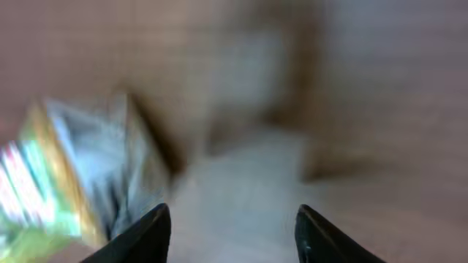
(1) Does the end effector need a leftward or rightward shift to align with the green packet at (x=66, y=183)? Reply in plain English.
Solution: Horizontally, the green packet at (x=66, y=183) is offset from the gripper to the left.
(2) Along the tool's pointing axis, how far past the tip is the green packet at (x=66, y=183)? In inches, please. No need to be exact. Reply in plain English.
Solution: The gripper's remaining advance to be level with the green packet at (x=66, y=183) is 2 inches.
